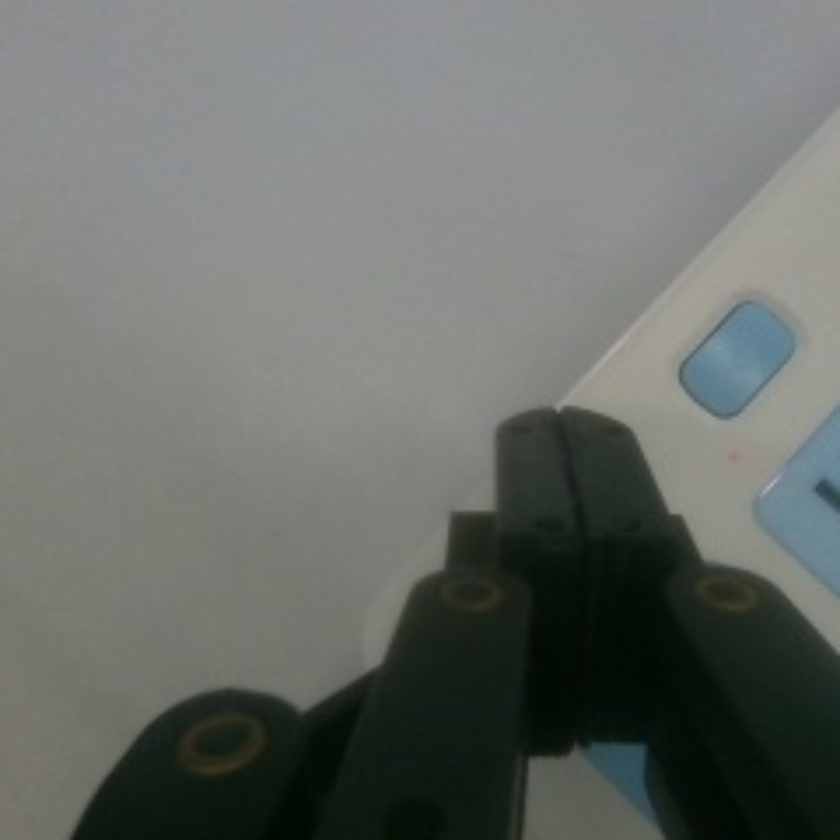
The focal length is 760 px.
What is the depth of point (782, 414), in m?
0.117
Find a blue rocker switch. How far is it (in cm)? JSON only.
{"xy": [736, 351], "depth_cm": 11.9}
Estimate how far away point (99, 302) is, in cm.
15.5
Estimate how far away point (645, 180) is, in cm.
15.4
